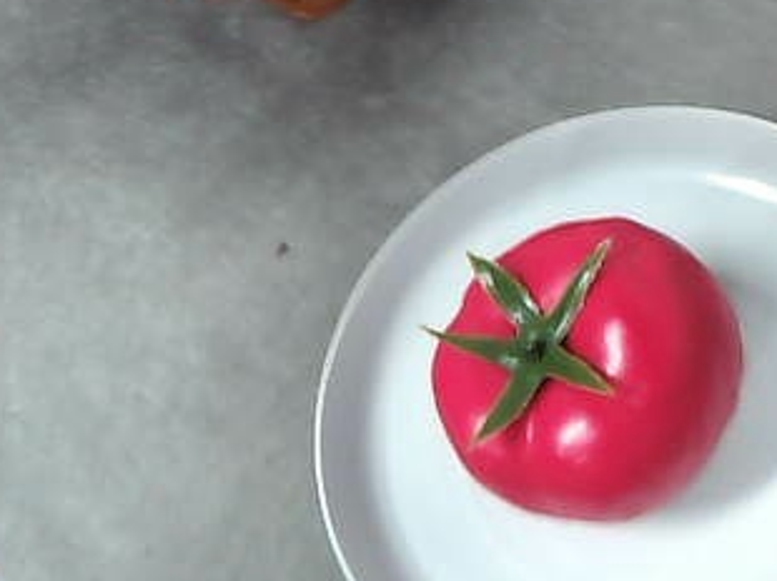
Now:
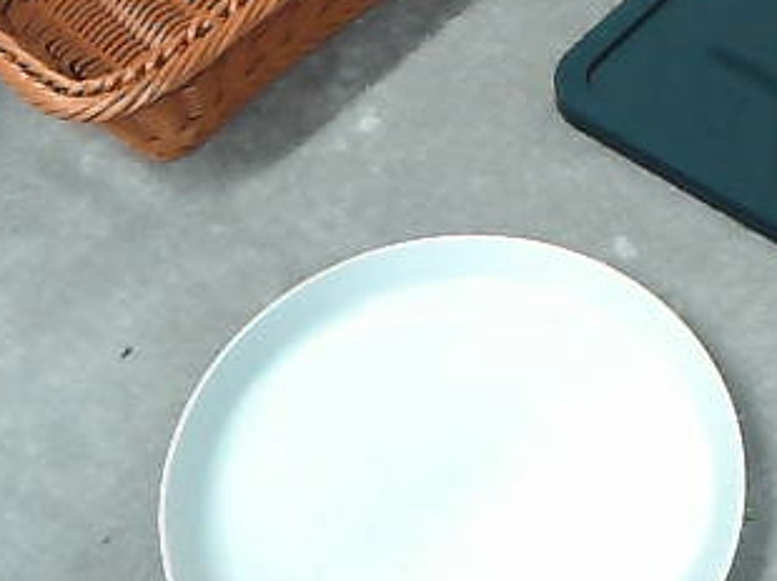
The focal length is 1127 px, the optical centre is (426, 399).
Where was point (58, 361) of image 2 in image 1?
[214, 261]
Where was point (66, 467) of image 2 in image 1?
[226, 378]
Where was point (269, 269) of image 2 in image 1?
[428, 148]
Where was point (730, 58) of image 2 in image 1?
out of view
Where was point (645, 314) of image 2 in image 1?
out of view
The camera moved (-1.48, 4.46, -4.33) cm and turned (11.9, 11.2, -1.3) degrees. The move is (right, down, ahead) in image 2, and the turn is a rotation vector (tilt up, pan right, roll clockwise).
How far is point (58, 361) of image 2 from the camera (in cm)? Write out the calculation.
Match in image 1: (214, 261)
Lens distortion: small
Without the rotation = (214, 261) rotated by (-11.9, -11.2, 1.3) degrees = (-24, 488)
Parallax in y = 488 - 361 = 127 px
Pixels from centre = 488 - 399 = 89 px
Depth = (focal length * move down - pixels from centre * move ahead) / parallax = (1127 * 4.46 - 89 * (-4.33)) / 127 = (5026.42 - (-385.37)) / 127 = 5411.79 / 127 = 42.6 cm
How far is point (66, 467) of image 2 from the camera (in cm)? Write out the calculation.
Match in image 1: (226, 378)
Lens distortion: small
Without the rotation = (226, 378) rotated by (-11.9, -11.2, 1.3) degrees = (-22, 613)
Parallax in y = 613 - 467 = 146 px
Pixels from centre = 613 - 399 = 214 px
Depth = (focal length * move down - pixels from centre * move ahead) / parallax = (1127 * 4.46 - 214 * (-4.33)) / 146 = (5026.42 - (-926.62)) / 146 = 5953.04 / 146 = 40.8 cm
